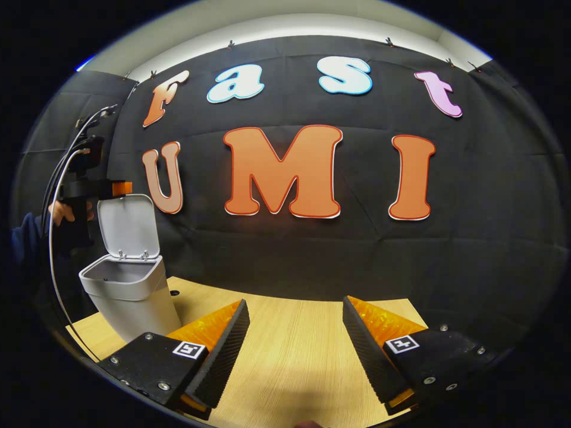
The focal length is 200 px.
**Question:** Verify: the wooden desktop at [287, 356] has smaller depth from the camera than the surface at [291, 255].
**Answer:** yes

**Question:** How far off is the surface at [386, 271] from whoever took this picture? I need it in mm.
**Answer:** 553mm

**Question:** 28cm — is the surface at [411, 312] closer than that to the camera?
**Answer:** no

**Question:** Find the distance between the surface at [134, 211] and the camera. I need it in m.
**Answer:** 0.399m

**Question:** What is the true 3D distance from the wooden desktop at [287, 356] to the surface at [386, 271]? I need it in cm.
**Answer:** 43.9cm

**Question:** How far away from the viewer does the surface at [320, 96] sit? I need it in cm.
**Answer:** 48.4cm

